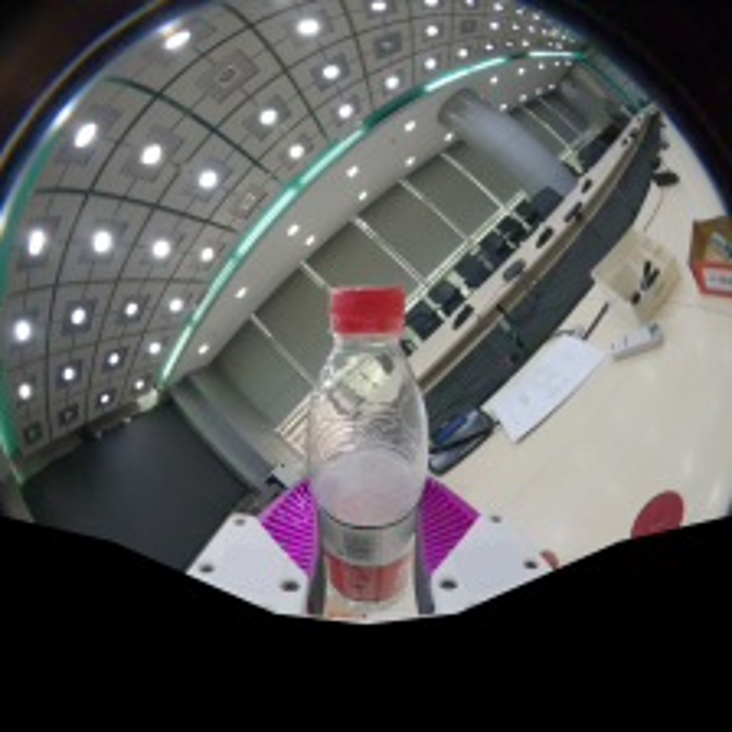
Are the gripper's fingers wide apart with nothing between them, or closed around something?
Closed around something
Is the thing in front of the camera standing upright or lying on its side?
Standing upright
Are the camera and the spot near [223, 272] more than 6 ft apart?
yep
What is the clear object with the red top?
It is a plastic bottle with a red cap.
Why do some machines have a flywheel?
A flywheel stores spinning energy and helps keep the machine's speed steady.
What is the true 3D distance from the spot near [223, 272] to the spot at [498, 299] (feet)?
10.8 ft
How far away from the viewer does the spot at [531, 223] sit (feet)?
15.6 ft
